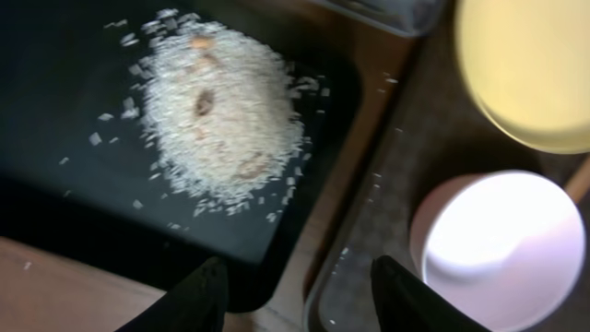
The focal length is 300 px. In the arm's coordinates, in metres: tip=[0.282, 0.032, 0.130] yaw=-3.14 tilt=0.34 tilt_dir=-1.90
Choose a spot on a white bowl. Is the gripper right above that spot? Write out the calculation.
White bowl: pixel (499, 238)
Where the gripper would land: (275, 186)
Gap right in the picture ≈ 0.189 m
Gap up in the picture ≈ -0.046 m
Picture right, in the arm's axes = (cos(yaw), sin(yaw)) = (cos(-3.14), sin(-3.14)) = (-1.000, -0.002)
Picture up, in the arm's axes = (-sin(yaw), cos(yaw)) = (0.002, -1.000)
Move = gap right * picture right + gap up * picture up = 0.189 * (-1.000, -0.002) + (-0.046) * (0.002, -1.000) = (-0.189, 0.046) m
New position = tip + move = (0.282, 0.032) + (-0.189, 0.046) = (0.093, 0.078) m
Distance to move = sqrt((-0.189)^2 + 0.046^2) = 0.195 m
Lined up (within 0.02 m)? 0.195 >= 0.02, so no
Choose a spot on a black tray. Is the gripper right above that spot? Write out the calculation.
Black tray: pixel (66, 79)
Where the gripper would land: (275, 186)
Gap right in the picture ≈ -0.144 m
Gap up in the picture ≈ 0.076 m
Picture right, in the arm's axes = (cos(yaw), sin(yaw)) = (cos(-3.14), sin(-3.14)) = (-1.000, -0.002)
Picture up, in the arm's axes = (-sin(yaw), cos(yaw)) = (0.002, -1.000)
Move = gap right * picture right + gap up * picture up = -0.144 * (-1.000, -0.002) + 0.076 * (0.002, -1.000) = (0.144, -0.076) m
New position = tip + move = (0.282, 0.032) + (0.144, -0.076) = (0.426, -0.044) m
Distance to move = sqrt(0.144^2 + (-0.076)^2) = 0.163 m
Lined up (within 0.02 m)? 0.163 >= 0.02, so no
